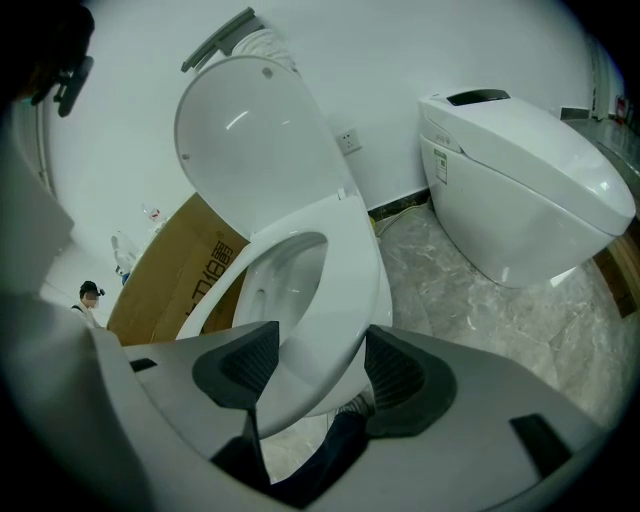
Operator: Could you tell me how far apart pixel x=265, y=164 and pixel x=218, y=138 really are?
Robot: A straight line from pixel x=265, y=164 to pixel x=218, y=138 would be 12.6 cm long.
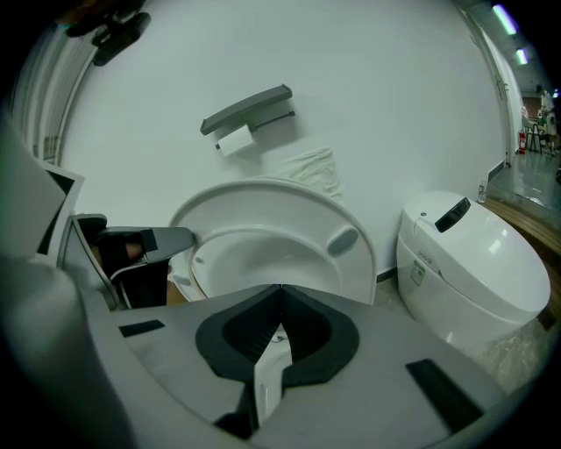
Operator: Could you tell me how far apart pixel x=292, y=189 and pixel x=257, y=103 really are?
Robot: A straight line from pixel x=292, y=189 to pixel x=257, y=103 would be 31.6 cm long.
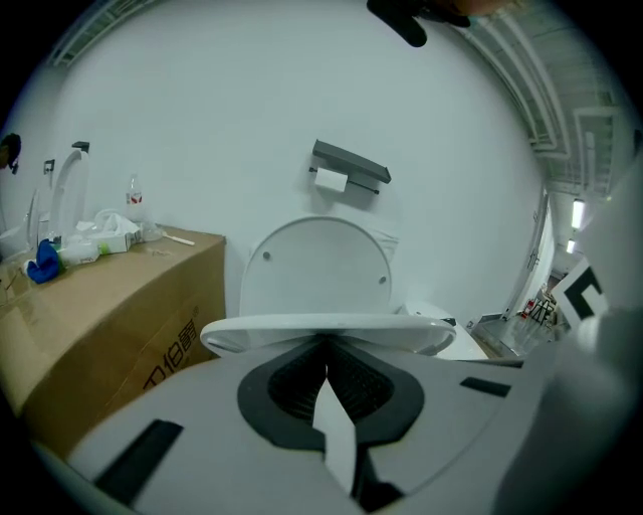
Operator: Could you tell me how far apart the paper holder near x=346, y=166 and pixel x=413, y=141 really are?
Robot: A straight line from the paper holder near x=346, y=166 to pixel x=413, y=141 would be 39.2 cm long.
